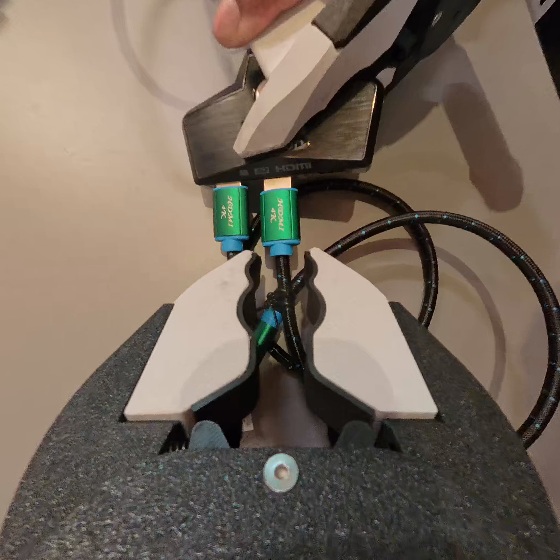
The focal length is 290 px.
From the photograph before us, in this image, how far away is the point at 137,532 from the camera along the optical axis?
0.145 ft

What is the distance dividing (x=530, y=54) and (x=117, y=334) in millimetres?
330

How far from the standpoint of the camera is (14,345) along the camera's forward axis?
0.157 m

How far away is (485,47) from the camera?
199 mm

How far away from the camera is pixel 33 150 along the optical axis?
0.168 metres

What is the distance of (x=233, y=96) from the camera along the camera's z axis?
139 mm

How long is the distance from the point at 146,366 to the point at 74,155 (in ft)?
0.524

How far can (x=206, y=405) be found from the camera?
0.065 metres

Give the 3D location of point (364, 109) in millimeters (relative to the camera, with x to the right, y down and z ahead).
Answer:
(38, -76, 128)

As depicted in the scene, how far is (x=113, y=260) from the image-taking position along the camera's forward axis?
0.542 feet

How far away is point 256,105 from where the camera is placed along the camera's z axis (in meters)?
0.119

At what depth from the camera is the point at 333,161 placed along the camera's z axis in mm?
132

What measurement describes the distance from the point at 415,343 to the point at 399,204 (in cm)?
11.8

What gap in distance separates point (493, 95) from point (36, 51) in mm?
295

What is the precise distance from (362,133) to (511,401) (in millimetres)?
177

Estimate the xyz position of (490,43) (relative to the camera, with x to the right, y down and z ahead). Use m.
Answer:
(0.149, -0.167, 0.199)

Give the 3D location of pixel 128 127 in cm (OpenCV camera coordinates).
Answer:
(-9.0, -9.2, 17.4)
